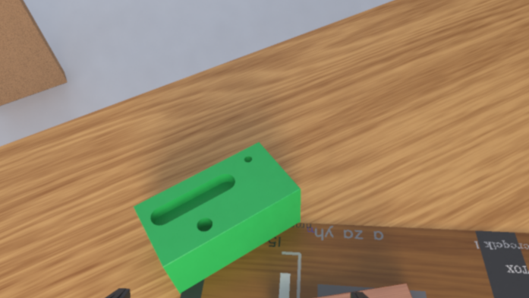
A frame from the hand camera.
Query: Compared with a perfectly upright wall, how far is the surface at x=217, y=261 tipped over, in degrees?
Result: ~0 deg.
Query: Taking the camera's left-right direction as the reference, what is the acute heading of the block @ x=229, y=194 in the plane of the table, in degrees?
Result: ~32 deg.
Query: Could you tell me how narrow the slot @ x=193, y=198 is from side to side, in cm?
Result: ~2.0 centimeters.
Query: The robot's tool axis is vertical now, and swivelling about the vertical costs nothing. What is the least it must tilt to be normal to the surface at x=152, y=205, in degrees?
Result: ~1 deg.
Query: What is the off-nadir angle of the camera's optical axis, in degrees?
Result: ~42 deg.
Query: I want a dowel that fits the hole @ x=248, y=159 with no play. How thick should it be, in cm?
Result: ~0.8 centimeters.
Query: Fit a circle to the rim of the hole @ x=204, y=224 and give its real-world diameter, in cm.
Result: ~1.4 centimeters.
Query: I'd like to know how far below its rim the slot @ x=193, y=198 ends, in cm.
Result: ~1.3 centimeters.
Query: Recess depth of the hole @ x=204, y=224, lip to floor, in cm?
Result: ~1.4 centimeters.
